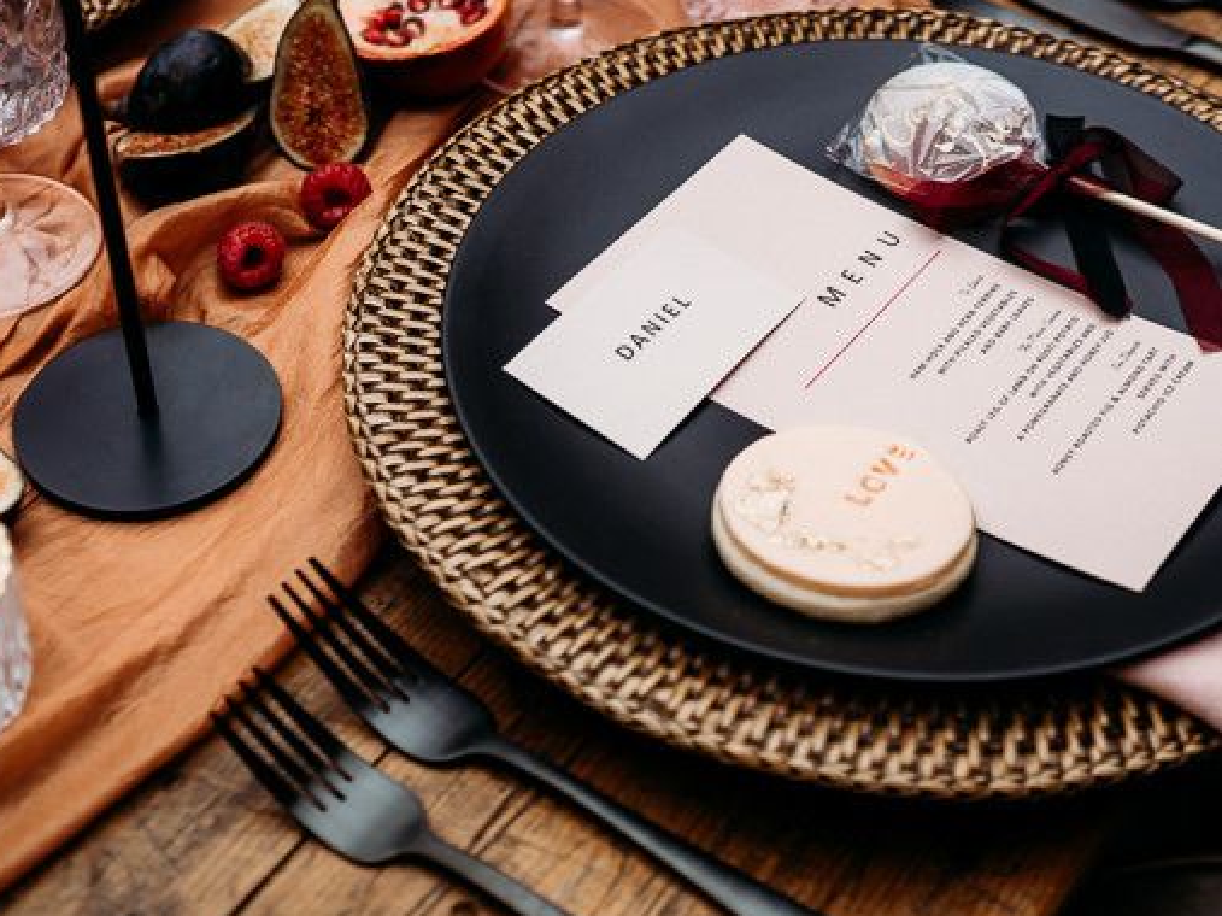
Would a 10 centimeters slot accommodate the round cookie with icing at (844, 524) widthwise? True or false?
Answer: True.
So how far away from us is the round cookie with icing at (844, 524) in this picture, in centimetres?
Answer: About 74.2 centimeters.
Can you tell how far the black candlestick holder at (141, 374) is from the camera, in centimetres?
Answer: About 82.2 centimeters.
